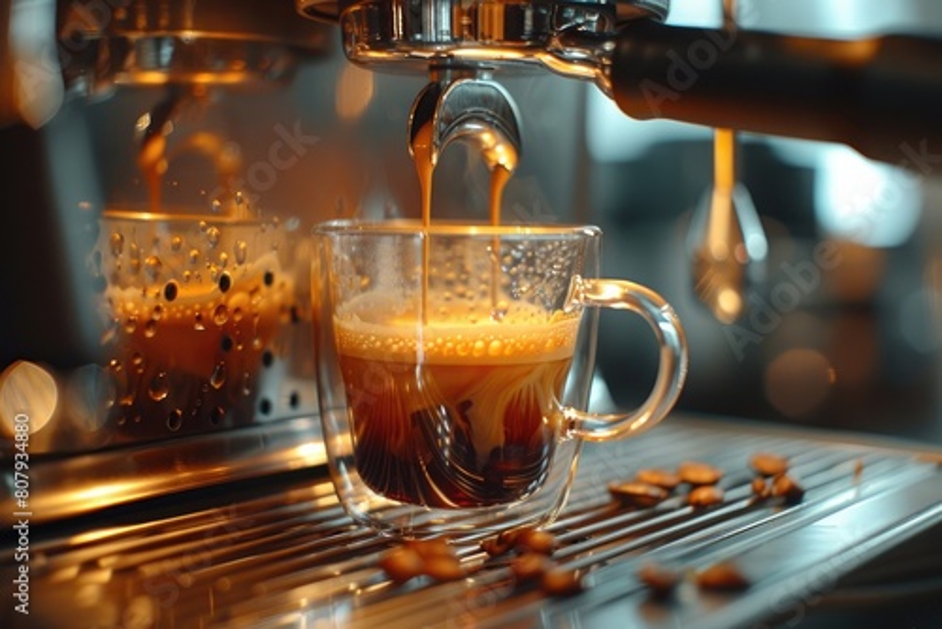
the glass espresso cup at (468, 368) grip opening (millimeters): 82
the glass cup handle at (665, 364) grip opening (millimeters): 31
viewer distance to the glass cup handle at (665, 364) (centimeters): 44.2
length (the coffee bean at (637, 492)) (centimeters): 1.4
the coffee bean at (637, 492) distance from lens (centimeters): 46.0
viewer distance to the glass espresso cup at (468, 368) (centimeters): 42.4
